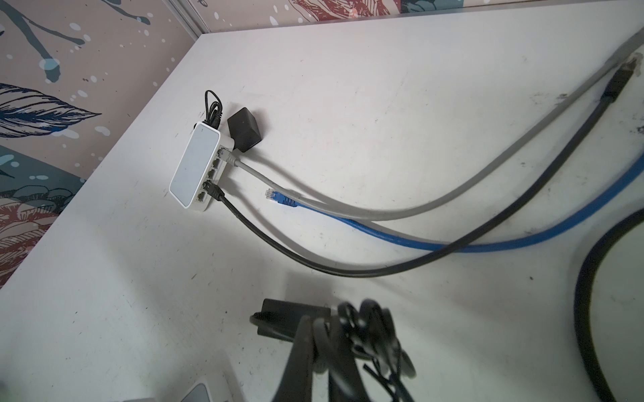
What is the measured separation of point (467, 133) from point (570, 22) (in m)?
0.15

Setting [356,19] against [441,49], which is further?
[356,19]

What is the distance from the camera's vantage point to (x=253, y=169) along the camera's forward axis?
27.8 centimetres

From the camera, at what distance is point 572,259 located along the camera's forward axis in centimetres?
15.4

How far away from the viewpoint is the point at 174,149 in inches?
15.94

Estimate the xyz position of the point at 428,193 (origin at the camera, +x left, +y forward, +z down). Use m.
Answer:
(-0.098, 0.207, -0.003)

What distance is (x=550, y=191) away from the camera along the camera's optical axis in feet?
0.57

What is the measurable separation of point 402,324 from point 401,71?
0.26 metres

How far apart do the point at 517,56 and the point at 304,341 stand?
31.4 centimetres

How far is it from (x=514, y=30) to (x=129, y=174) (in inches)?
24.17

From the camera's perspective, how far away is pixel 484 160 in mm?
201

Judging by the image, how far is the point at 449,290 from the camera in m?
0.17

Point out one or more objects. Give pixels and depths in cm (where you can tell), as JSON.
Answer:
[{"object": "grey cable", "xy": [309, 204]}, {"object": "coiled black cable", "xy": [369, 330]}, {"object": "black adapter block", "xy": [289, 320]}, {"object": "loose blue plug", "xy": [275, 196], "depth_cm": 26.1}]

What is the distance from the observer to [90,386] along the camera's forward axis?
259mm

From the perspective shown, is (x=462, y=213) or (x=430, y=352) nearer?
(x=430, y=352)

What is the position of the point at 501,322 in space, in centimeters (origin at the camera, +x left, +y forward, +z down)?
(-12.3, 15.4, 8.0)

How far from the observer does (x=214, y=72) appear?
469 mm

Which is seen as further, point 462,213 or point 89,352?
point 89,352
